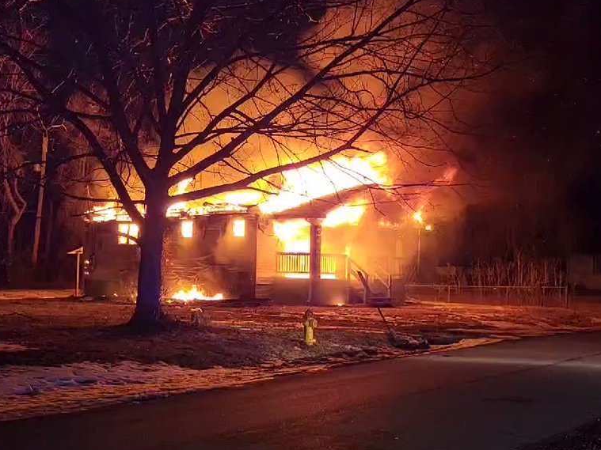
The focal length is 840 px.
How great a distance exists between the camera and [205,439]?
297 inches

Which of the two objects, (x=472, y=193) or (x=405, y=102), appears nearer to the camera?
(x=405, y=102)

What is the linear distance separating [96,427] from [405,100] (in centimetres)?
952

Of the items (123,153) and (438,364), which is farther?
(123,153)

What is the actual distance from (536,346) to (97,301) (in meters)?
16.2

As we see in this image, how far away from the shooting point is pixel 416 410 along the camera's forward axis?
8958 mm

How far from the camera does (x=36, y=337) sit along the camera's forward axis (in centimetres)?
1481

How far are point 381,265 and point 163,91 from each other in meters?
14.9

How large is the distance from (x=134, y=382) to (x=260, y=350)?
322 cm

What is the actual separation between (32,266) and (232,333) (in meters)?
30.1

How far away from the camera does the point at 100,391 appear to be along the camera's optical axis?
409 inches

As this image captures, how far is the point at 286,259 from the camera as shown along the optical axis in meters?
27.5

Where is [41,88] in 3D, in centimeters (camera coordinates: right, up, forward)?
(-442, 234, 1455)

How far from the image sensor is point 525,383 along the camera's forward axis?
36.3 ft

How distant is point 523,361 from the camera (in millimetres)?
13546

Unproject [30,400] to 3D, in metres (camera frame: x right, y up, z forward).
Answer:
(-3.05, -1.99, 9.61)

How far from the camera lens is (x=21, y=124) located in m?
14.4

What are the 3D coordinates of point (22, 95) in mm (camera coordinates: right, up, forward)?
(-4746, 2220, 14574)

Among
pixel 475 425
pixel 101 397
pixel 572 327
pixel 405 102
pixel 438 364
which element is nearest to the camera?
pixel 475 425

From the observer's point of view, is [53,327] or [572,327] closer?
[53,327]

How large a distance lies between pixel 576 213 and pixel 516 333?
119ft

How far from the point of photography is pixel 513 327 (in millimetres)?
21172

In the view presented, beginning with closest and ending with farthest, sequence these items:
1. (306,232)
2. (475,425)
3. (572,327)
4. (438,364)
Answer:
1. (475,425)
2. (438,364)
3. (572,327)
4. (306,232)
